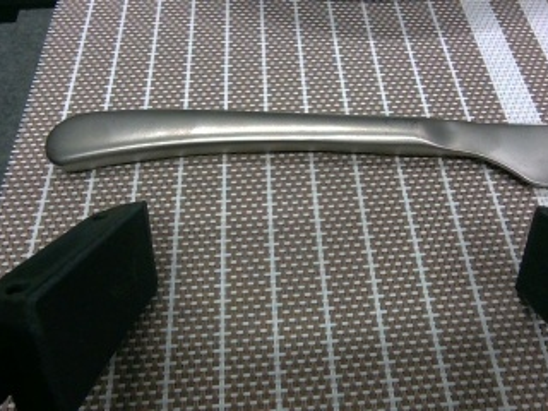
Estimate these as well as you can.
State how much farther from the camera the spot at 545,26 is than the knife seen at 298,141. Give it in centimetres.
2.2
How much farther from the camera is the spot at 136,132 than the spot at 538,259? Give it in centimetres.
3.4
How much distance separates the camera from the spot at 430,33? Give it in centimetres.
13.0
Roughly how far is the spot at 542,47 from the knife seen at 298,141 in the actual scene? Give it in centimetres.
9.8
